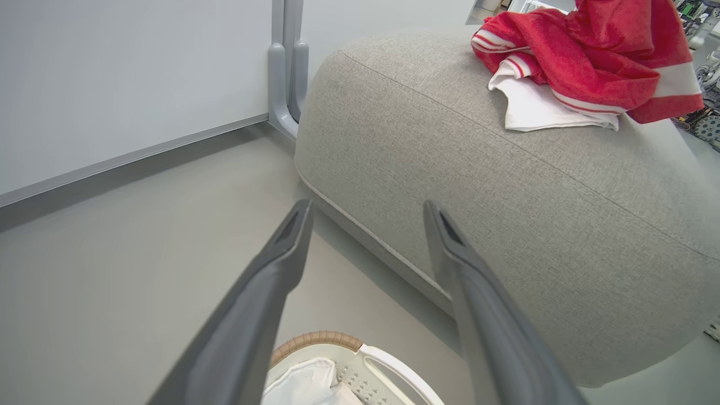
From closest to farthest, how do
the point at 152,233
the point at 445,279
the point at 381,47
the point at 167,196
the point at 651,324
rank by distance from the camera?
the point at 445,279, the point at 651,324, the point at 381,47, the point at 152,233, the point at 167,196

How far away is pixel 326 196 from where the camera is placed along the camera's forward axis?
17.31 inches

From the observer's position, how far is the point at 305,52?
622 mm

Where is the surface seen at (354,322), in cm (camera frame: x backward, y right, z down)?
(-41.7, -0.8, 19.2)

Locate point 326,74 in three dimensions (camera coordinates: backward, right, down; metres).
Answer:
(-0.371, -0.045, -0.162)

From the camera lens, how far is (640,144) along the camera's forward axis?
28.3 cm

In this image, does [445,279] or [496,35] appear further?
[496,35]

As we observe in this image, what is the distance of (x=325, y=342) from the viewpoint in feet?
0.876

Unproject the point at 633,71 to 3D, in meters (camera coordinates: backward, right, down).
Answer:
(-0.261, 0.270, -0.124)

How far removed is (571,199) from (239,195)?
1.681 feet

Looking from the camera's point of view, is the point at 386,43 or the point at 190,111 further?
the point at 190,111

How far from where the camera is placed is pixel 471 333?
2.74 inches

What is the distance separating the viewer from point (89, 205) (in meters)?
0.439

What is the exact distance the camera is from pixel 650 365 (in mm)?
259

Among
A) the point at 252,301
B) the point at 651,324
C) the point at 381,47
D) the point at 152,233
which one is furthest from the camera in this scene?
the point at 152,233

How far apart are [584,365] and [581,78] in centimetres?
30.5

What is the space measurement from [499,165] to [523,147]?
0.094 feet

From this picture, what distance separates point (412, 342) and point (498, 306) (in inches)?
15.79

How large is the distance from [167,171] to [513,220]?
591 millimetres

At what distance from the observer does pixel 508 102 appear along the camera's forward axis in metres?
0.282

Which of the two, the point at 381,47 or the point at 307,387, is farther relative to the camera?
the point at 381,47

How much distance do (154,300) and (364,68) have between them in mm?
416

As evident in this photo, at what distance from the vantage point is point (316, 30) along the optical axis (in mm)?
620
